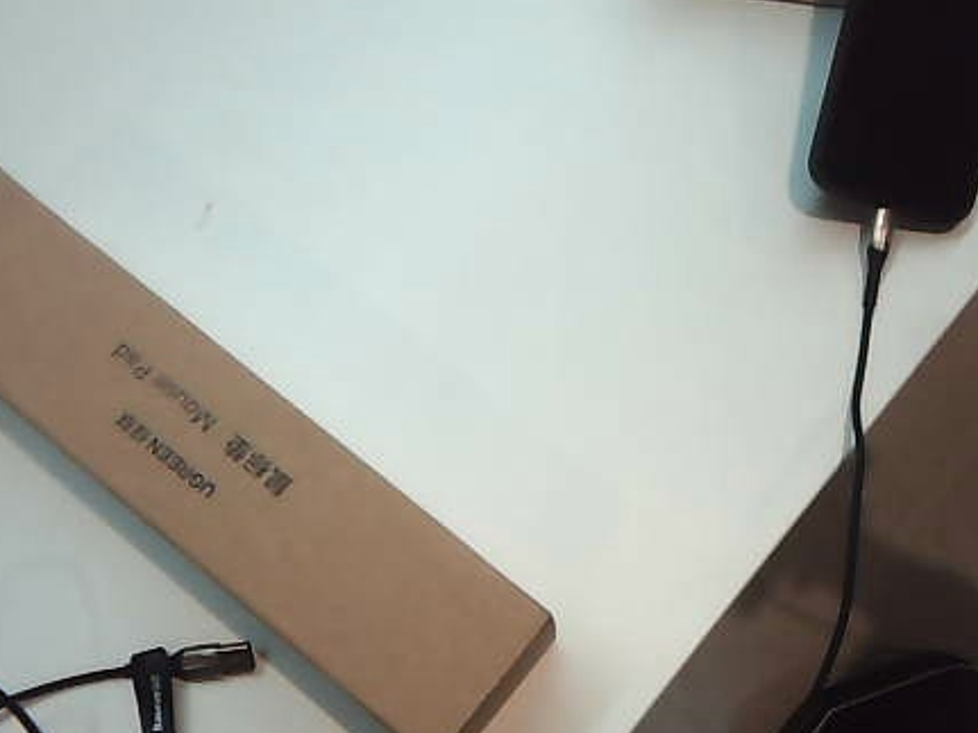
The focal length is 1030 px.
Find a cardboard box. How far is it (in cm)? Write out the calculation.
Position in the image: (336, 561)
Edge pixels: (148, 520), (265, 384)
Size in pixels = √((265 - 148)² + (520 - 384)²) = 179 px
Actual size ≈ 6.4 cm
Depth = focal length × actual size / size in pixels = 1030 × 6.4 / 179 = 36.8 cm
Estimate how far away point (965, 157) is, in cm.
46.5
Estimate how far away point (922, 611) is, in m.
1.20
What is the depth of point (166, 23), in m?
0.51
